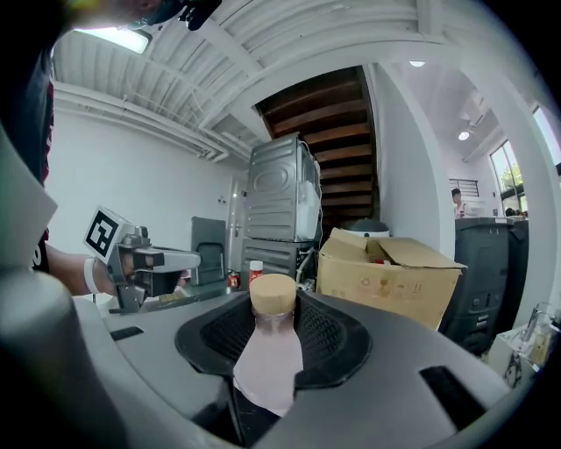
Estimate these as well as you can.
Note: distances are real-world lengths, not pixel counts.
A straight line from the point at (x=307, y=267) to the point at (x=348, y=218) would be 1.79 metres long.
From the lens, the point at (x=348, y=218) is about 2.26 metres away.
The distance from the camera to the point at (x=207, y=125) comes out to 1.43 metres.
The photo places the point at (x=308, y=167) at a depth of 1.03 metres.
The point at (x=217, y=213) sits 2.35 metres from the camera.
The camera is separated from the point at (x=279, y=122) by 1.52 metres.
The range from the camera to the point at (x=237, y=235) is 2.62 metres.
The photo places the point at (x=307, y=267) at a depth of 0.88 metres.
